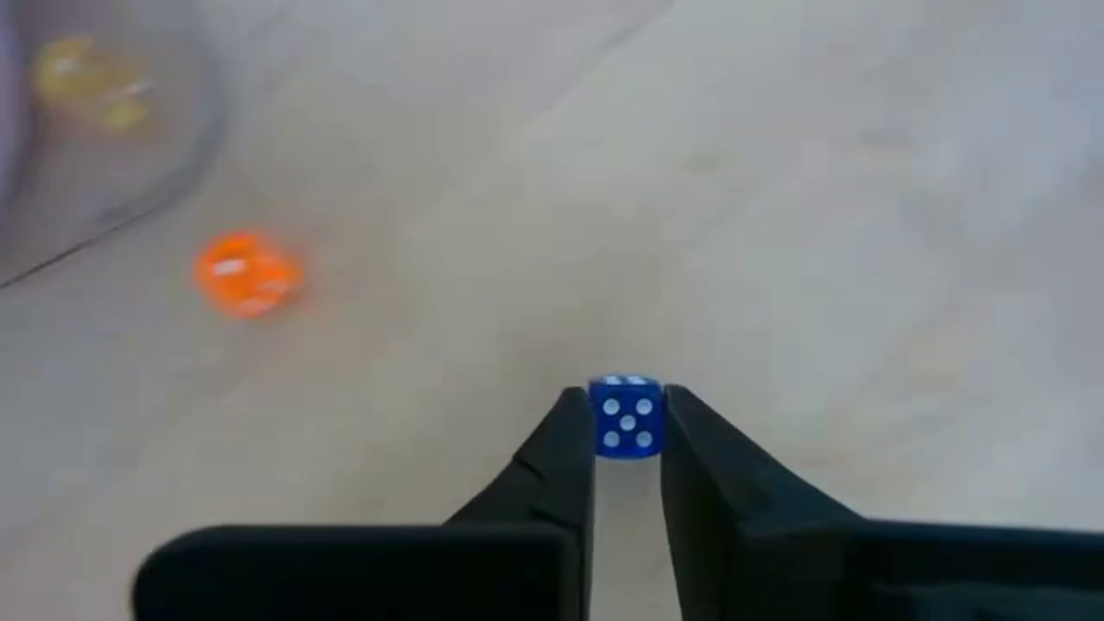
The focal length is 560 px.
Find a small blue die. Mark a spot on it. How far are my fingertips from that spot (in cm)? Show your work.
Where the fingertips would meet: pixel (609, 413), depth ≈ 11.0 cm
Small blue die: pixel (627, 395), depth ≈ 10.8 cm
Ahead = object depth − fingertip depth = 10.8 − 11.0 = -0.2 cm
Right of the fingertips ≈ 0.3 cm
Down from the fingertips ≈ -0.4 cm
Total distance = √(ahead² + right² + down²) = √((-0.2)² + 0.3² + (-0.4)²) = 0.5 cm
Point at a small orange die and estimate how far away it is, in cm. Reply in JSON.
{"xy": [247, 275], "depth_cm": 12.0}
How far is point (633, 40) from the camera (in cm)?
13.8
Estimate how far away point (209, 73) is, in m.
0.133
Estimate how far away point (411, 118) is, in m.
0.134
